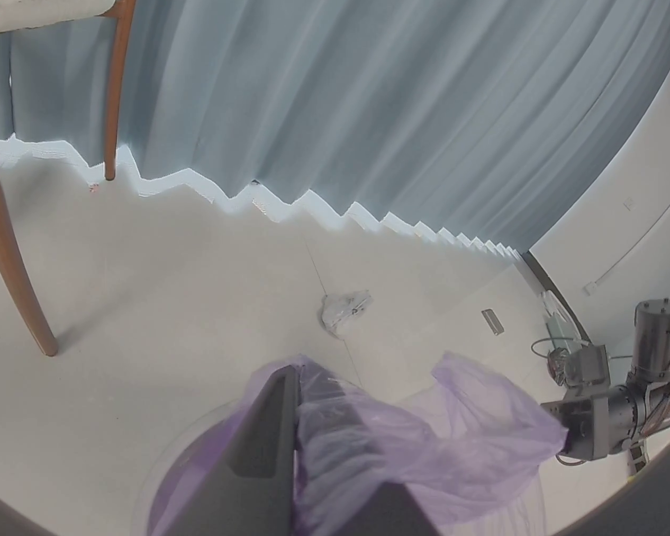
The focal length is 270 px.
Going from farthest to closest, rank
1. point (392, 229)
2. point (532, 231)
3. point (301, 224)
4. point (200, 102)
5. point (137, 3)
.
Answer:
1. point (532, 231)
2. point (392, 229)
3. point (301, 224)
4. point (200, 102)
5. point (137, 3)

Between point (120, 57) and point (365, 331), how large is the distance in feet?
2.54

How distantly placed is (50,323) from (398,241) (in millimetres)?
1048

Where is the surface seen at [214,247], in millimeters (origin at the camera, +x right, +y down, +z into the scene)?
(-266, -42, 569)

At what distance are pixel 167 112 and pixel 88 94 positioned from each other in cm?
17.3

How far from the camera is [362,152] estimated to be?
2.437 feet

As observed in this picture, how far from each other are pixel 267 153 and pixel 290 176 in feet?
0.28

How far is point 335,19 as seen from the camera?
44.1 cm

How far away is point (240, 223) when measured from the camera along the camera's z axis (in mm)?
657

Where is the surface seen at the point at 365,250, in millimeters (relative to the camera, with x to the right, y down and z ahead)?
(101, -56, 900)

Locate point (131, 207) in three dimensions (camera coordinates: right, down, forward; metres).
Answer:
(-0.444, -0.123, 0.491)

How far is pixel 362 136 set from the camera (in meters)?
0.72

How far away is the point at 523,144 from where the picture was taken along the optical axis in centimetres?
95.4

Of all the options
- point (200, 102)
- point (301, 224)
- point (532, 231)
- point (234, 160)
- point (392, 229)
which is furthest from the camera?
point (532, 231)

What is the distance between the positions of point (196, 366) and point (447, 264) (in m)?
1.07

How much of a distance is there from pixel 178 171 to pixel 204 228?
17.8 cm

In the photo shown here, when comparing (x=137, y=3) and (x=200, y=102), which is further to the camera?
(x=200, y=102)

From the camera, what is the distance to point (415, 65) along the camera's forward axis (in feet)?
1.87

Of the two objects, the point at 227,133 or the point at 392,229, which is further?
the point at 392,229

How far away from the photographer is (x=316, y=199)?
883mm

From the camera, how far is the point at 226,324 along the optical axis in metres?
0.48

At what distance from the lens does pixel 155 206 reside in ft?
1.74
